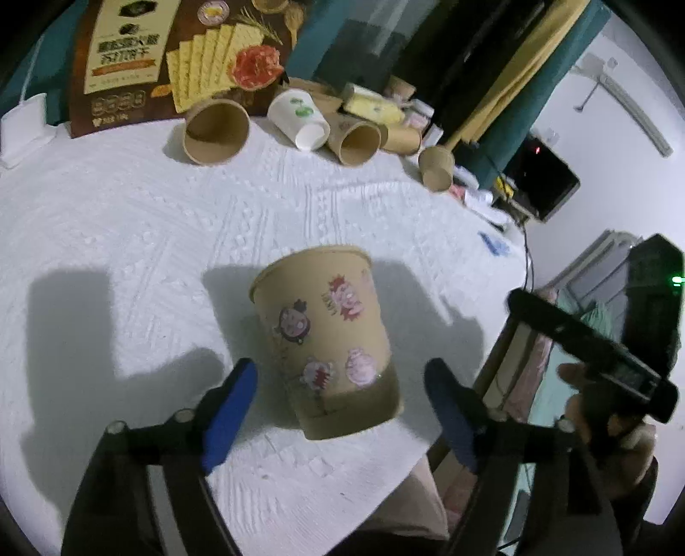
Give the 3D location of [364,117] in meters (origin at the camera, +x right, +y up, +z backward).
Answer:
(0.052, 0.348, -0.442)

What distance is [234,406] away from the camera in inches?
3.43

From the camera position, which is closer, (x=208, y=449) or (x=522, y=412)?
(x=208, y=449)

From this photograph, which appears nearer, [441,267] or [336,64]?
[441,267]

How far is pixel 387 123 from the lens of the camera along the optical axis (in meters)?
0.455

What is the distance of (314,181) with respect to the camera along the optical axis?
0.286 metres

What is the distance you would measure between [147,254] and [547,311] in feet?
0.848

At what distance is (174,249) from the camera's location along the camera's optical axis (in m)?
0.163

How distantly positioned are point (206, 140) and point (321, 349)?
283mm

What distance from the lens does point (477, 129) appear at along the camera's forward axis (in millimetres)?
804

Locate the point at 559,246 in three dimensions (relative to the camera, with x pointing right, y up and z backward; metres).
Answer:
(1.707, 0.350, -1.487)

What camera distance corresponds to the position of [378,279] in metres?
0.235

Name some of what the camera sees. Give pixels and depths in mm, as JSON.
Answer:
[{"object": "cartoon cup", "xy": [326, 338], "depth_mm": 109}]

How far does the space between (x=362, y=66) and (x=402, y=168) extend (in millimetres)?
879

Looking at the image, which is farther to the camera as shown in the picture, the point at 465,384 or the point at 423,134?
the point at 423,134

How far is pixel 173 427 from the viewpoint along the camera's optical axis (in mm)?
64

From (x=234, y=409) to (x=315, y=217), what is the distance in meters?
0.200

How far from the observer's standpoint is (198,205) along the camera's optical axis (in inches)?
7.66
